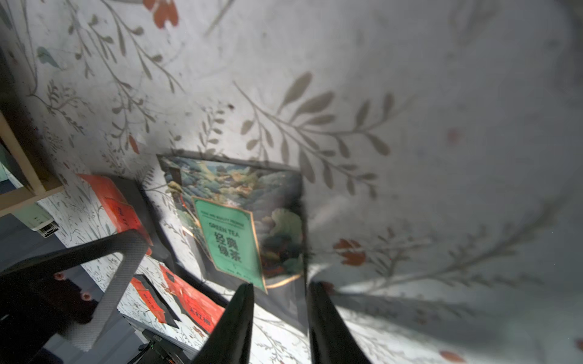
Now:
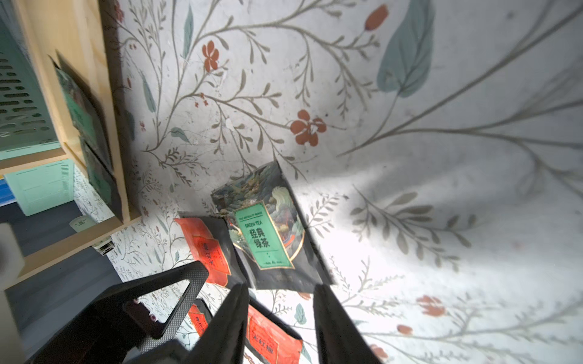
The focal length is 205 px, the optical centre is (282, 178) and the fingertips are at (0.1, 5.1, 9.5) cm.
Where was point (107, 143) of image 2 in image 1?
out of view
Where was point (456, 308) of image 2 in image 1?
[378, 251]
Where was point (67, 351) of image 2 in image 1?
out of view
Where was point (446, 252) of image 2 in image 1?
[359, 170]
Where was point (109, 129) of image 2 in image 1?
out of view
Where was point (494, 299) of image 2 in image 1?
[422, 232]
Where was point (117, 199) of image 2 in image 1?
[16, 165]
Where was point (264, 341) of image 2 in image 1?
[200, 313]
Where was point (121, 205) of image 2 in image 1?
[23, 172]
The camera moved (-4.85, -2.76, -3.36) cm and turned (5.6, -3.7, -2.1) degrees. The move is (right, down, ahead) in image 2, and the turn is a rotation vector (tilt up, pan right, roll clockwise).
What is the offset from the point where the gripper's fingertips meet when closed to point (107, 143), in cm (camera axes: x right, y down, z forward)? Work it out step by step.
In image 1: out of view, so can't triangulate
Depth by eye ≈ 20.8 cm
Right of the camera ≈ -17.8 cm
Down from the camera ≈ -3.3 cm
Offset = (right, down, depth) − fingertips = (-17.8, -3.3, 20.8) − (0.1, 5.1, 9.5) = (-17.9, -8.4, 11.3) cm
Is that point where the fingertips would close? no
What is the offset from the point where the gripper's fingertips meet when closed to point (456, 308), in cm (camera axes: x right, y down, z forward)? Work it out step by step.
In image 1: (378, 251)
Lens distortion: small
With the camera's turn undone = (378, 251) rotated by (-5.6, 3.7, 2.1) degrees = (396, 282)
Disparity in x = 396 − 456 = -60 px
Pixels from centre = 396 − 282 = 114 px
Depth = (focal length × move right − pixels from centre × move ahead) ÷ disparity = (205 × (-4.85) − 114 × (-3.36)) ÷ (-60) = (-994.25 − (-383.04)) ÷ (-60) = -611.21 ÷ (-60) = 10.2 cm
Right of the camera ≈ 8.7 cm
Down from the camera ≈ 6.1 cm
Offset = (right, down, depth) − fingertips = (8.7, 6.1, 10.2) − (0.1, 5.1, 9.5) = (8.6, 1.0, 0.7) cm
Is that point where the fingertips would close? no
